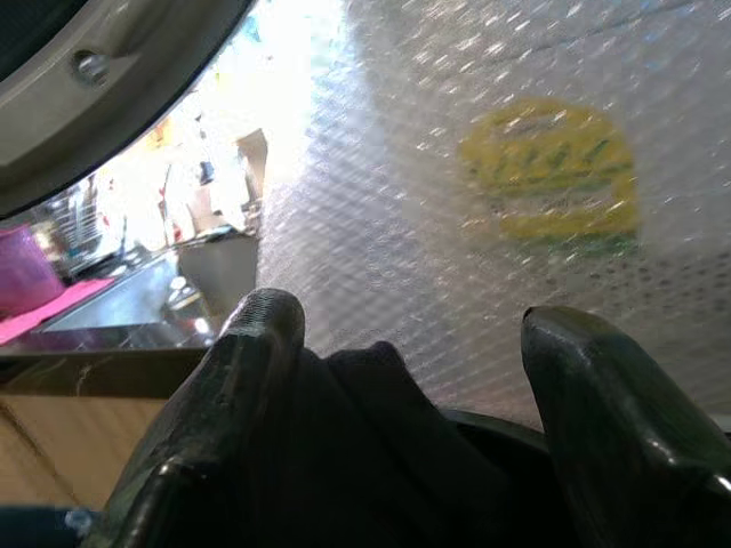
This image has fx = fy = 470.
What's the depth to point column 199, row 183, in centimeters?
91.2cm

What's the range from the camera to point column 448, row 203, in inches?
8.9in

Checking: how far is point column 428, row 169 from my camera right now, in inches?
8.7in

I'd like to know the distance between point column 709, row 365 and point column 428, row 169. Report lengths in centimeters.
15.9cm

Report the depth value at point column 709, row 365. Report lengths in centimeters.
21.4cm

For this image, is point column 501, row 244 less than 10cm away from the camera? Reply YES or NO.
NO

